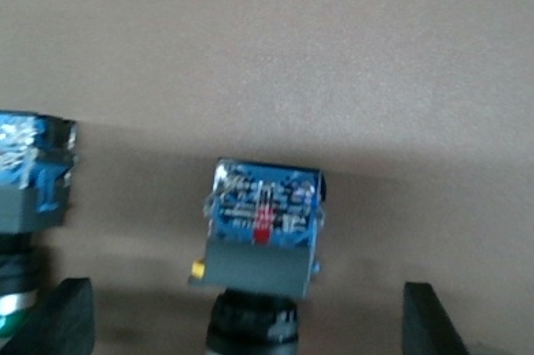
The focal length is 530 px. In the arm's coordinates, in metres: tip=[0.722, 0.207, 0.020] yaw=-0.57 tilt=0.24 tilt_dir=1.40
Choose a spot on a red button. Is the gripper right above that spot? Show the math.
Red button: pixel (254, 320)
Going straight down, the gripper lands at: (252, 295)
Offset right in the picture ≈ 0.001 m
Offset up in the picture ≈ -0.007 m
Picture right, in the arm's axes = (cos(yaw), sin(yaw)) = (cos(-0.57), sin(-0.57)) = (0.842, -0.540)
Picture up, in the arm's axes = (-sin(yaw), cos(yaw)) = (0.540, 0.842)
Move = offset right × picture right + offset up × picture up = 0.001 × (0.842, -0.540) + (-0.007) × (0.540, 0.842) = (-0.003, -0.006) m
Goal = tip + move = (0.722, 0.207) + (-0.003, -0.006) = (0.719, 0.201) m
Length of the move = √((-0.003)² + (-0.006)²) = 0.007 m
Lined up (within 0.02 m)? 0.007 < 0.02, so yes
